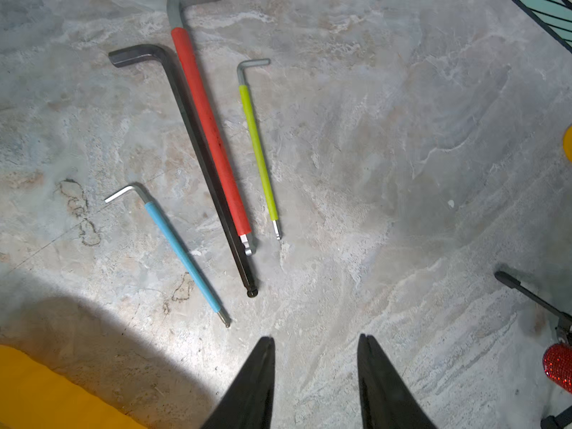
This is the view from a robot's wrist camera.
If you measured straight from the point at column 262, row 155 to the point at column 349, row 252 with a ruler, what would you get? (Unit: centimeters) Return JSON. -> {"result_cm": 12.6}
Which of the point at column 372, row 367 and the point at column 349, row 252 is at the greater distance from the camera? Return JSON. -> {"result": "point at column 349, row 252"}
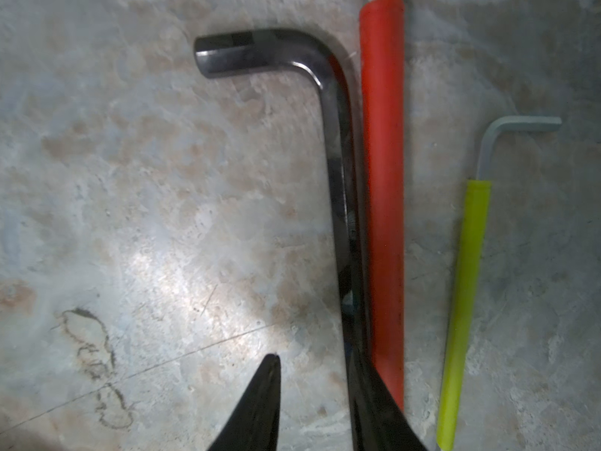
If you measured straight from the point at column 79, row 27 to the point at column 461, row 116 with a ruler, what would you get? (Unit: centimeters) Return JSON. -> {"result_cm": 13.2}
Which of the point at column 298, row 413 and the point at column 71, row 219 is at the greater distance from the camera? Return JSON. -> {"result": "point at column 298, row 413"}
